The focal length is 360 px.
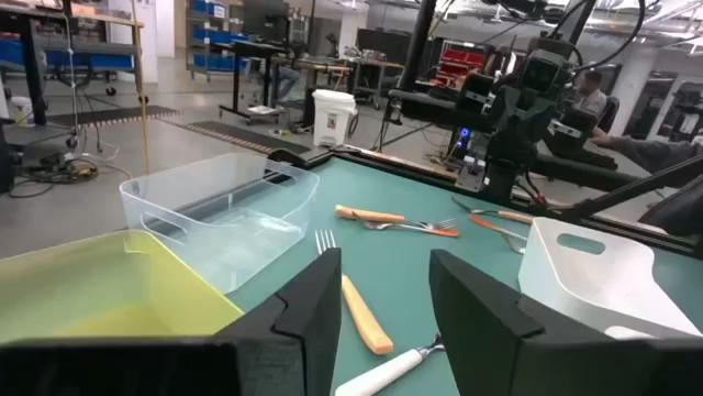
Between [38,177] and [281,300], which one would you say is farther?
[38,177]

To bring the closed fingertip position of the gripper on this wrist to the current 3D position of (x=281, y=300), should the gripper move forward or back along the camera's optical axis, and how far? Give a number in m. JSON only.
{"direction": "back", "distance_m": 0.039}

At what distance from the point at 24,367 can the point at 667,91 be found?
5107 millimetres

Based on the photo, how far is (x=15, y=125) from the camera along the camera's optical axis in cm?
268.2

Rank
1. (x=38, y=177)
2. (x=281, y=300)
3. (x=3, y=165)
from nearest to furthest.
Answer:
(x=281, y=300), (x=3, y=165), (x=38, y=177)

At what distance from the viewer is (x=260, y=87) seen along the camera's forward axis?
504.6cm

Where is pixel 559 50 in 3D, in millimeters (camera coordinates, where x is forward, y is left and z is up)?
(527, -307, 226)

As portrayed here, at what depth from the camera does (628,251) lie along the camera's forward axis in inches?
17.03

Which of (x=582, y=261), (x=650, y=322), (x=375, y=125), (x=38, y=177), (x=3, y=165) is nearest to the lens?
(x=650, y=322)

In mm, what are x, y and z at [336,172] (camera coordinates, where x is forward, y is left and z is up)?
(734, 37, 60)

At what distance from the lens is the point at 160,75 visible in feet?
17.394

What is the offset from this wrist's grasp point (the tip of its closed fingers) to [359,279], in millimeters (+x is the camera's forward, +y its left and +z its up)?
(295, 4, -70)

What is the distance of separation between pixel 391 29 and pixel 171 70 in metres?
3.428

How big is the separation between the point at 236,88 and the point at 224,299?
477.2cm

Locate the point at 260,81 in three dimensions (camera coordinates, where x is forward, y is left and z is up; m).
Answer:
(4.990, 1.319, 1.673)

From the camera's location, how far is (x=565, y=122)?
51.2cm

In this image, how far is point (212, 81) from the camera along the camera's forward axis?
582.1 centimetres

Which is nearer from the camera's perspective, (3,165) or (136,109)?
(3,165)

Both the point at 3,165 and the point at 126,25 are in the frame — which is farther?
the point at 126,25

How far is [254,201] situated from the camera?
54.2cm

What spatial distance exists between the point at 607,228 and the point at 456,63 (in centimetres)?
502.9

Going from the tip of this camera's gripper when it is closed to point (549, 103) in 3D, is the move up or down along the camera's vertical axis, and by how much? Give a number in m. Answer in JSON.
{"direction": "up", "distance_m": 0.156}

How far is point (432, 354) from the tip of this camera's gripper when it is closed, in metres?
0.244

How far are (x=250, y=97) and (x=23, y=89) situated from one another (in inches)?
99.84

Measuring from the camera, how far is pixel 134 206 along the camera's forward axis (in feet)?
1.073

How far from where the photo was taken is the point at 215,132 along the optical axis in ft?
12.510

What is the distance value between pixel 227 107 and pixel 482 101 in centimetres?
468.4
